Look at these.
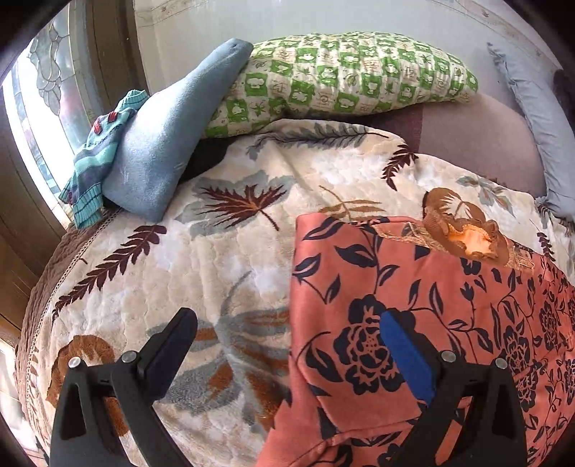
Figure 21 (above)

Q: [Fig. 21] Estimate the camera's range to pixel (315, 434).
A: Pixel (315, 434) sits about 9.3cm away.
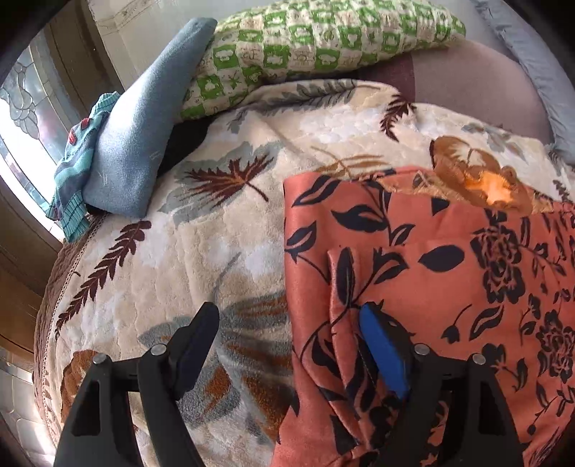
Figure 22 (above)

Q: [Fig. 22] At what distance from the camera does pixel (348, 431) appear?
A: It's 7.4cm away.
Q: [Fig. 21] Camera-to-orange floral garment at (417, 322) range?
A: Depth: 14.9cm.
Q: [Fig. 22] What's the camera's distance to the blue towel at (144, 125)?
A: Somewhere near 20.7cm.
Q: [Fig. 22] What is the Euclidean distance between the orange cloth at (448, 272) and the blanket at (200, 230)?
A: Estimated: 20.2cm.
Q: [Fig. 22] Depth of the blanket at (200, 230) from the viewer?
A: The camera is 19.2cm from the blanket at (200, 230).
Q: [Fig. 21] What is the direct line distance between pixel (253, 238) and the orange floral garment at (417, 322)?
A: Close to 17.8cm.
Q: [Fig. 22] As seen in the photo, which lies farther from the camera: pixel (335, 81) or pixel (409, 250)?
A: Pixel (335, 81) is more distant.
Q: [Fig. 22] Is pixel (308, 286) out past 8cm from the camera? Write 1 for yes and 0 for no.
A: 1
